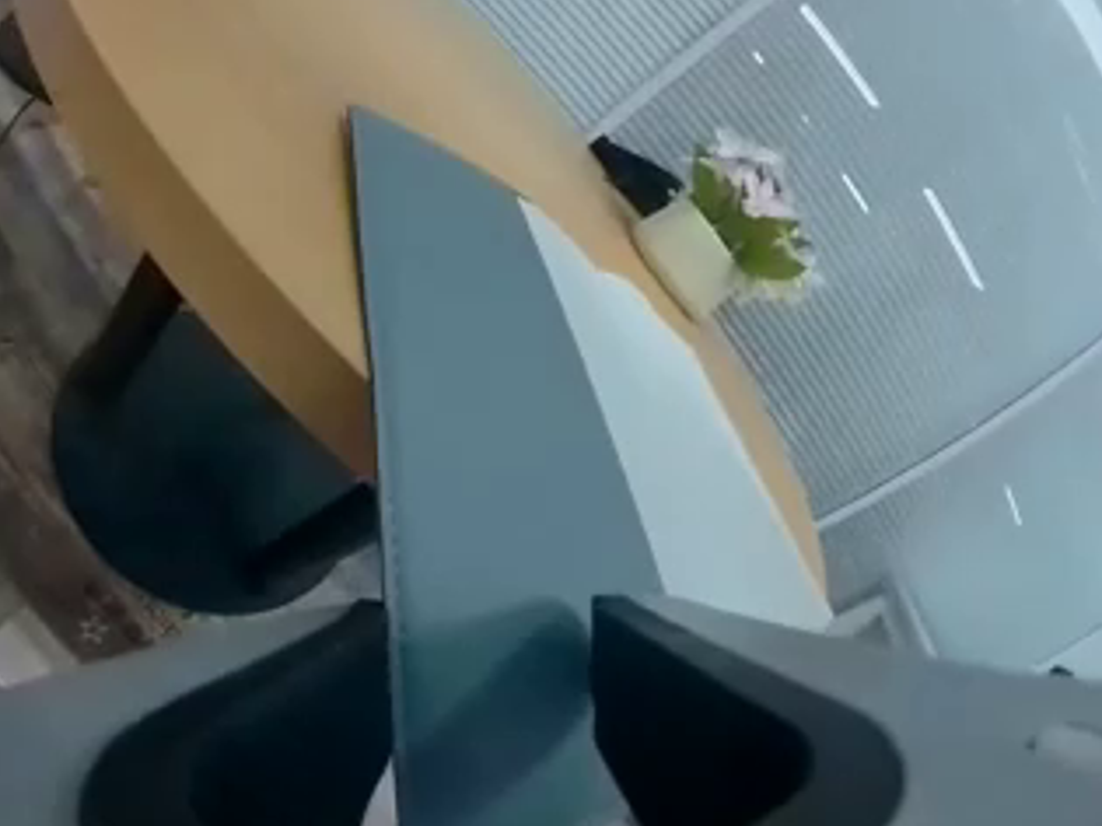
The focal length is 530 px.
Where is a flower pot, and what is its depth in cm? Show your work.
Pixel: (680, 246)
Opposite edges: (655, 214), (723, 299)
Size in the image = √((723 - 655)² + (299 - 214)²) = 109 px
Real size ≈ 11.6 cm
Distance = focal length · real size / size in the image = 530 · 11.6 / 109 = 56.4 cm
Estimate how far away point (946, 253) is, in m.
0.913
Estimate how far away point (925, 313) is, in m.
0.963
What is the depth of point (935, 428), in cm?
102.7
